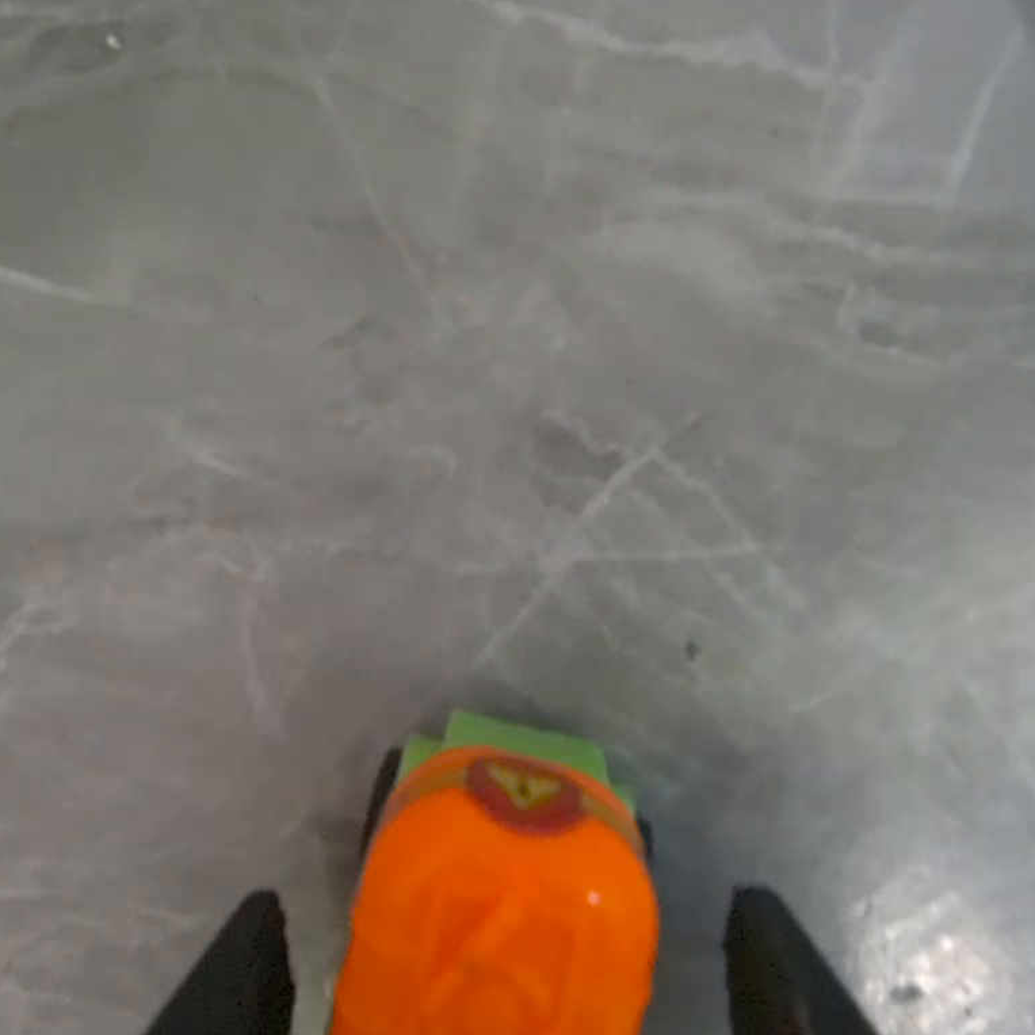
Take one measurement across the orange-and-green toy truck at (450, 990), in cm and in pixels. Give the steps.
True size ≈ 2.5 cm
Opposite edges: (342, 969), (640, 1028)
Size in pixels = sqrt((640 - 342)^2 + (1028 - 969)^2) = 304 px
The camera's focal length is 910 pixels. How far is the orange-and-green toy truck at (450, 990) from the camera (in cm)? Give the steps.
Depth = focal length * true size / size in pixels = 910 * 2.5 / 304 = 7.5 cm
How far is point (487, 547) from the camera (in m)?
0.110
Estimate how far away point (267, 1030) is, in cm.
8.6
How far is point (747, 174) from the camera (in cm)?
10.8
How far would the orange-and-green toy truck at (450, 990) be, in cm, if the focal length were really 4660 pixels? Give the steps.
Depth = focal length * true size / size in pixels = 4660 * 2.5 / 304 = 38.3 cm
